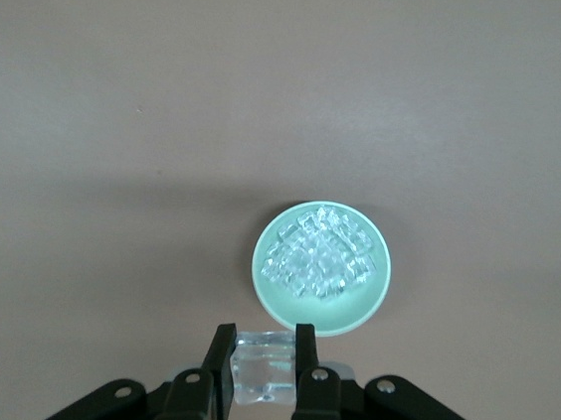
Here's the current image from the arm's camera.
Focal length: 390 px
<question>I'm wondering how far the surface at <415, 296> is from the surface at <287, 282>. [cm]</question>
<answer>Straight line: 14 cm.</answer>
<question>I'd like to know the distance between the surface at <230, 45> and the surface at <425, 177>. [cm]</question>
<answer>About 25 cm, straight-line.</answer>
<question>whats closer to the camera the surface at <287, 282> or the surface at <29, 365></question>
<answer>The surface at <287, 282> sits closer.</answer>
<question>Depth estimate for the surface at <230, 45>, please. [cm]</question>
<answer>I'd estimate 40 cm.</answer>
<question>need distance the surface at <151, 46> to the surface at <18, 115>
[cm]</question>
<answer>About 17 cm.</answer>
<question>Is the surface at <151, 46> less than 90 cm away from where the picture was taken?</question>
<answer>yes</answer>
